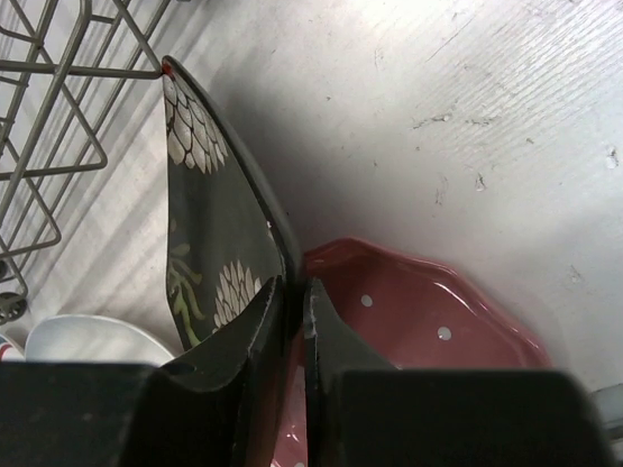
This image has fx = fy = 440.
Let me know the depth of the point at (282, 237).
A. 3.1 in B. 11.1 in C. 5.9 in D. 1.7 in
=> C. 5.9 in
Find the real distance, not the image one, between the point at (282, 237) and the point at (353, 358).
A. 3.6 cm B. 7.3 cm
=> B. 7.3 cm
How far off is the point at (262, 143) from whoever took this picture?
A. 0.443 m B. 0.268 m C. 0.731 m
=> B. 0.268 m
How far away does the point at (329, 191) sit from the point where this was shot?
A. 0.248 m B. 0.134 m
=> A. 0.248 m
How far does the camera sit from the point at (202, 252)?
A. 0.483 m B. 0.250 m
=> B. 0.250 m
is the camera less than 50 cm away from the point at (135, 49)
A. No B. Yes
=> B. Yes
